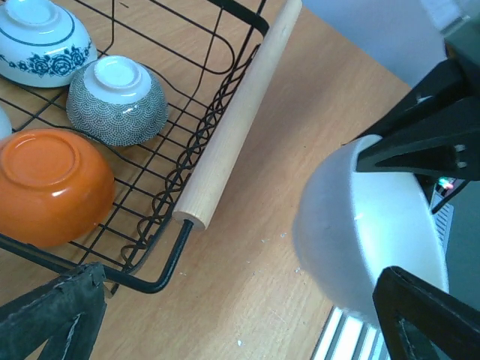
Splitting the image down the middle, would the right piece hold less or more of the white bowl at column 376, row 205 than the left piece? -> More.
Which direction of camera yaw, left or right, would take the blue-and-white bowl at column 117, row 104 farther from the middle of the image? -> Right.
